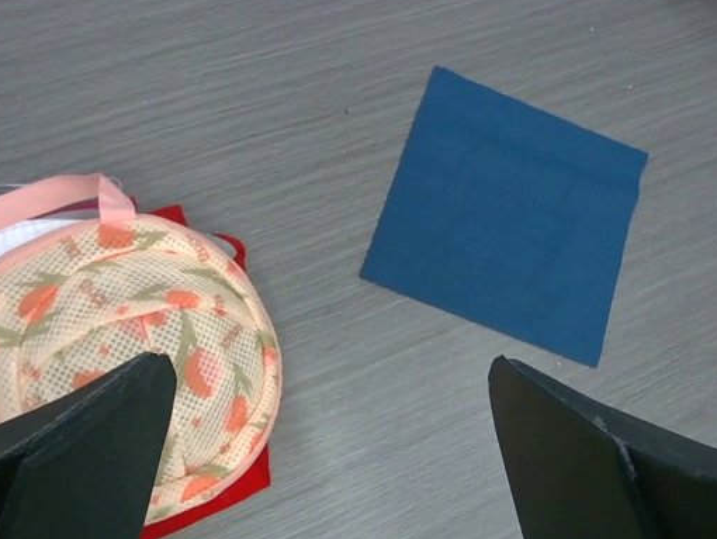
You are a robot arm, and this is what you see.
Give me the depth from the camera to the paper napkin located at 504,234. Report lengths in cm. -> 44.9cm
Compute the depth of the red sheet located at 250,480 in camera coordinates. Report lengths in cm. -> 35.2cm
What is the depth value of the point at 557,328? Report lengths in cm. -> 43.5cm
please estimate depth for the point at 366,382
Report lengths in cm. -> 39.8cm
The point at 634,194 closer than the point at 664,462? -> no
